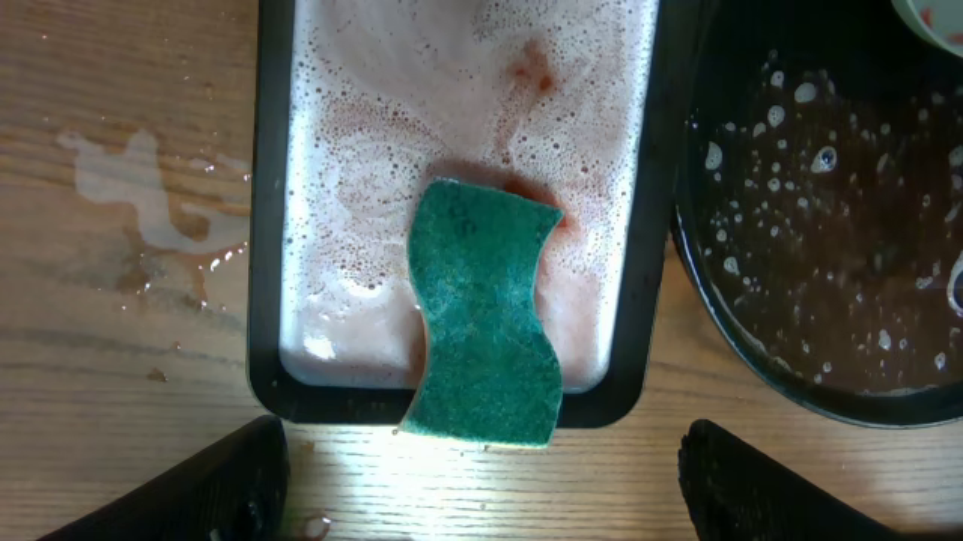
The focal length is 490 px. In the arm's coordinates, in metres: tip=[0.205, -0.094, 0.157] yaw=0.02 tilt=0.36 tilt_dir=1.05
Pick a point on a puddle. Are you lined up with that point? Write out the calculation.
Puddle: pixel (136, 190)
Going straight down, the gripper lands at: (428, 301)
Gap right in the image: about -0.134 m
Gap up in the image: about 0.051 m
Image right, in the arm's axes = (cos(yaw), sin(yaw)) = (cos(0.02), sin(0.02)) = (1.000, 0.020)
Image up, in the arm's axes = (-sin(yaw), cos(yaw)) = (-0.020, 1.000)
Move = gap right * image right + gap up * image up = -0.134 * (1.000, 0.020) + 0.051 * (-0.020, 1.000) = (-0.135, 0.048) m
Target = tip + move = (0.205, -0.094) + (-0.135, 0.048) = (0.070, -0.046) m
Distance to move = sqrt((-0.135)^2 + 0.048^2) = 0.143 m
Lined up (within 0.02 m)? 0.143 >= 0.02, so no
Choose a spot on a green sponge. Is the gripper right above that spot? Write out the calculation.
Green sponge: pixel (485, 307)
Going straight down, the gripper lands at: (428, 301)
Gap right in the image: about 0.026 m
Gap up in the image: about -0.003 m
Image right, in the arm's axes = (cos(yaw), sin(yaw)) = (cos(0.02), sin(0.02)) = (1.000, 0.020)
Image up, in the arm's axes = (-sin(yaw), cos(yaw)) = (-0.020, 1.000)
Move = gap right * image right + gap up * image up = 0.026 * (1.000, 0.020) + (-0.003) * (-0.020, 1.000) = (0.026, -0.002) m
Target = tip + move = (0.205, -0.094) + (0.026, -0.002) = (0.231, -0.096) m
Distance to move = sqrt(0.026^2 + (-0.002)^2) = 0.026 m
Lined up (within 0.02 m)? 0.026 >= 0.02, so no
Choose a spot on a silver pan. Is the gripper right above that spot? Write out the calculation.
Silver pan: pixel (271, 226)
Going straight down, the gripper lands at: (428, 301)
Gap right in the image: about -0.072 m
Gap up in the image: about 0.033 m
Image right, in the arm's axes = (cos(yaw), sin(yaw)) = (cos(0.02), sin(0.02)) = (1.000, 0.020)
Image up, in the arm's axes = (-sin(yaw), cos(yaw)) = (-0.020, 1.000)
Move = gap right * image right + gap up * image up = -0.072 * (1.000, 0.020) + 0.033 * (-0.020, 1.000) = (-0.073, 0.032) m
Target = tip + move = (0.205, -0.094) + (-0.073, 0.032) = (0.132, -0.062) m
Distance to move = sqrt((-0.073)^2 + 0.032^2) = 0.080 m
Lined up (within 0.02 m)? 0.080 >= 0.02, so no
